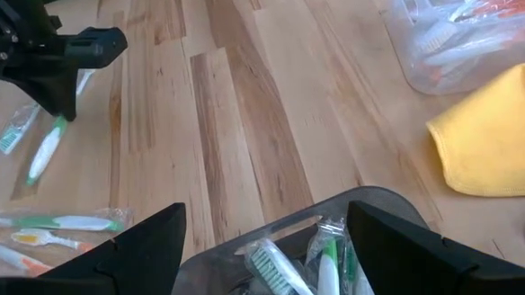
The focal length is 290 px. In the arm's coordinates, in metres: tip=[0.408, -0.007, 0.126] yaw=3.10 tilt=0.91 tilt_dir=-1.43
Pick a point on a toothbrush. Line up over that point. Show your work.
Toothbrush: pixel (30, 236)
Going straight down, the gripper lands at: (291, 253)
Gap right in the picture ≈ -0.251 m
Gap up in the picture ≈ 0.038 m
Picture right, in the arm's axes = (cos(yaw), sin(yaw)) = (cos(3.10), sin(3.10)) = (-0.999, 0.042)
Picture up, in the arm's axes = (-sin(yaw), cos(yaw)) = (-0.042, -0.999)
Move = gap right × picture right + gap up × picture up = -0.251 × (-0.999, 0.042) + 0.038 × (-0.042, -0.999) = (0.249, -0.049) m
Target = tip + move = (0.408, -0.007) + (0.249, -0.049) = (0.657, -0.056) m
Length of the move = √(0.249² + (-0.049)²) = 0.254 m
Lined up already (within 0.02 m)? 0.254 ≥ 0.02, so no
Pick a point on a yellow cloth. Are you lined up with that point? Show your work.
Yellow cloth: pixel (477, 130)
Going straight down, the gripper lands at: (291, 253)
Gap right in the picture ≈ 0.140 m
Gap up in the picture ≈ 0.087 m
Picture right, in the arm's axes = (cos(yaw), sin(yaw)) = (cos(3.10), sin(3.10)) = (-0.999, 0.042)
Picture up, in the arm's axes = (-sin(yaw), cos(yaw)) = (-0.042, -0.999)
Move = gap right × picture right + gap up × picture up = 0.140 × (-0.999, 0.042) + 0.087 × (-0.042, -0.999) = (-0.144, -0.081) m
Target = tip + move = (0.408, -0.007) + (-0.144, -0.081) = (0.264, -0.088) m
Length of the move = √((-0.144)² + (-0.081)²) = 0.165 m
Lined up (within 0.02 m)? 0.165 ≥ 0.02, so no
